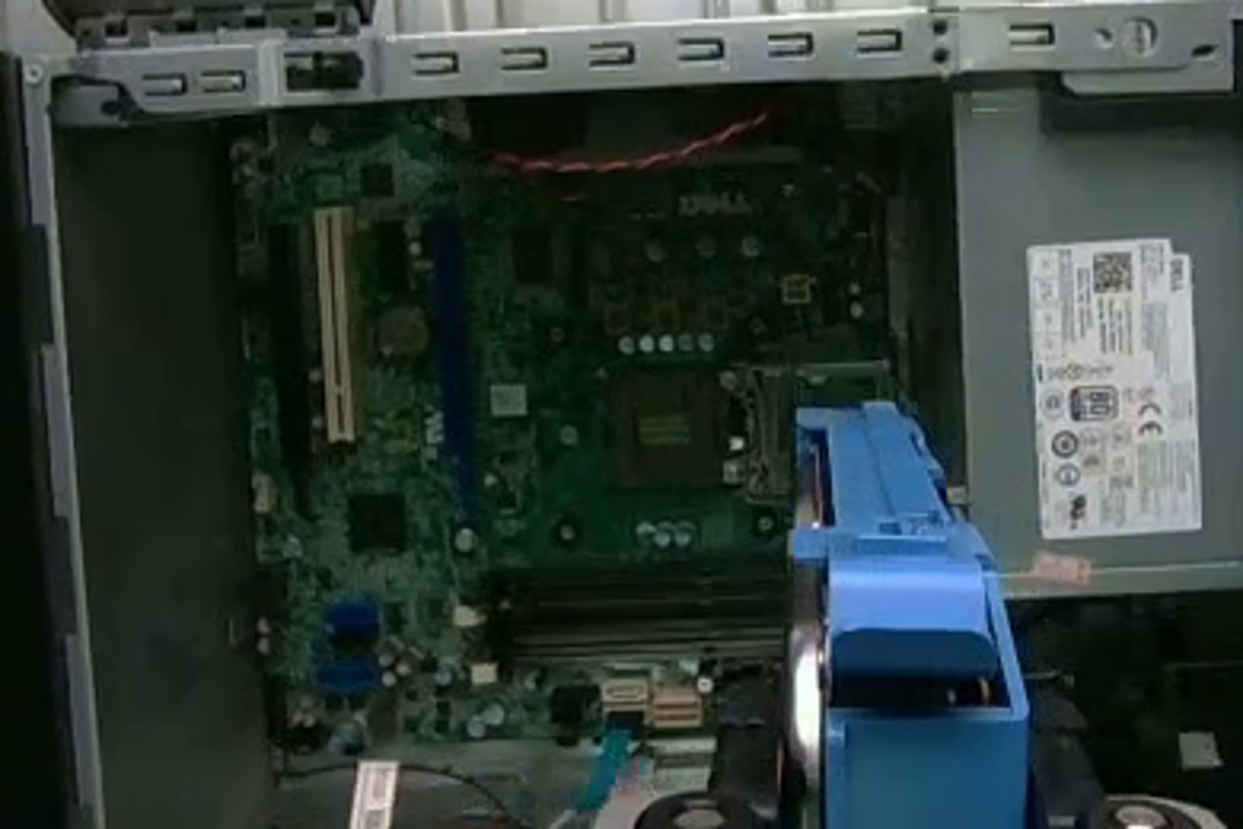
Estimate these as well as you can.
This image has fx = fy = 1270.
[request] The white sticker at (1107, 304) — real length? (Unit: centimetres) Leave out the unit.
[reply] 7.6
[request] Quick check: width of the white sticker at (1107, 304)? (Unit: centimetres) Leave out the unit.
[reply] 4.1
